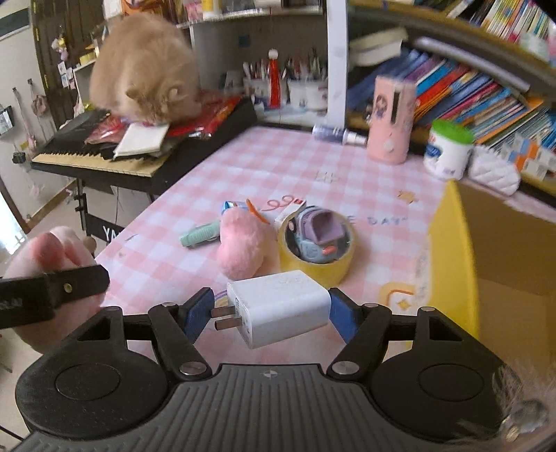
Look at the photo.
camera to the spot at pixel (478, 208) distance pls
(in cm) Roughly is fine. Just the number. 20
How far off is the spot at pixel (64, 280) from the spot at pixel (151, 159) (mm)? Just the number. 460
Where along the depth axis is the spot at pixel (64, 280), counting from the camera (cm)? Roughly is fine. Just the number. 10
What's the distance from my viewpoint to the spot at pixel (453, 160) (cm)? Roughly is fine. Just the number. 38
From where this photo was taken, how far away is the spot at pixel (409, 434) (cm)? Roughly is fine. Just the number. 3
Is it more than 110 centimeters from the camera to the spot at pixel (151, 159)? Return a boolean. false
